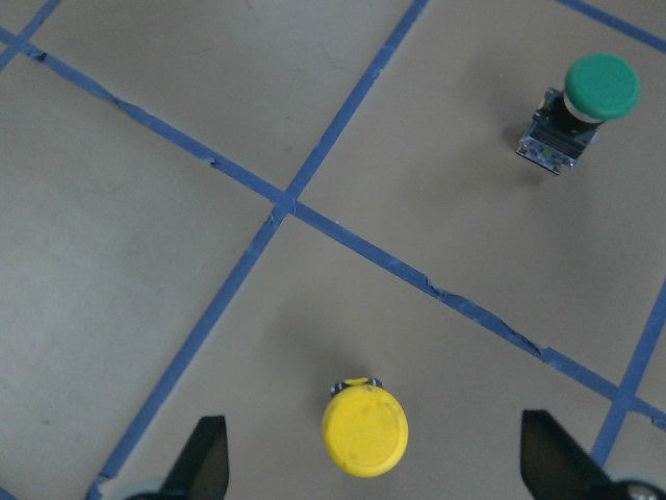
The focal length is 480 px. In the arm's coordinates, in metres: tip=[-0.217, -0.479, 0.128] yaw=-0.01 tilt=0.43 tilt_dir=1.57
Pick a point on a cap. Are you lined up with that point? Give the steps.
Cap: pixel (364, 426)
Where the gripper would land: (363, 420)
Offset right in the picture: about 0.000 m
Offset up in the picture: about -0.003 m
Picture right, in the arm's axes = (cos(yaw), sin(yaw)) = (cos(-0.01), sin(-0.01)) = (1.000, -0.010)
Picture up, in the arm's axes = (-sin(yaw), cos(yaw)) = (0.010, 1.000)
Move = offset right * picture right + offset up * picture up = 0.000 * (1.000, -0.010) + (-0.003) * (0.010, 1.000) = (0.000, -0.003) m
New position = tip + move = (-0.217, -0.479) + (0.000, -0.003) = (-0.217, -0.482) m
Length of the move = sqrt(0.000^2 + (-0.003)^2) = 0.003 m
Lined up (within 0.02 m)? 0.003 < 0.02, so yes
